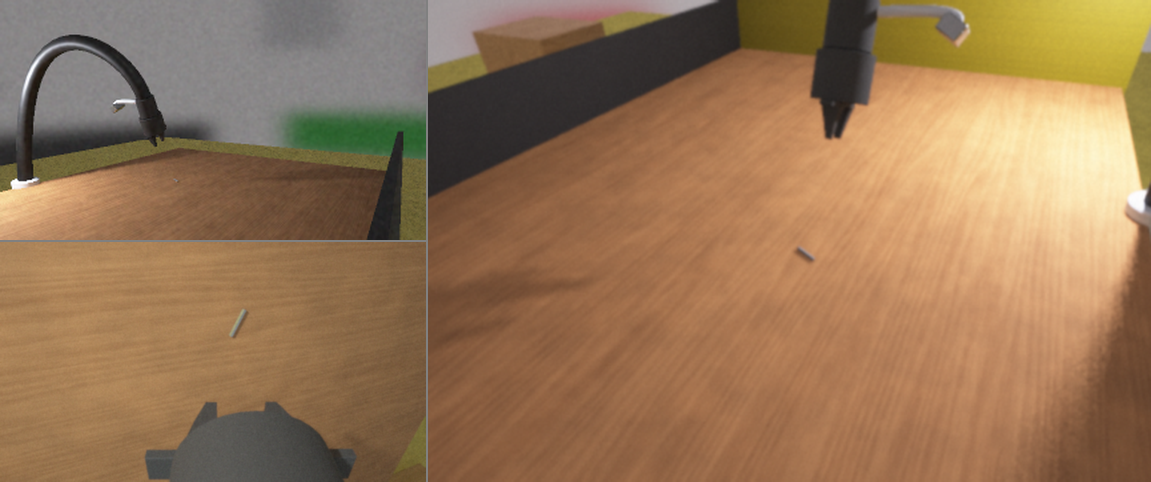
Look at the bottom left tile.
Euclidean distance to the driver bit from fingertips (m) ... 0.167
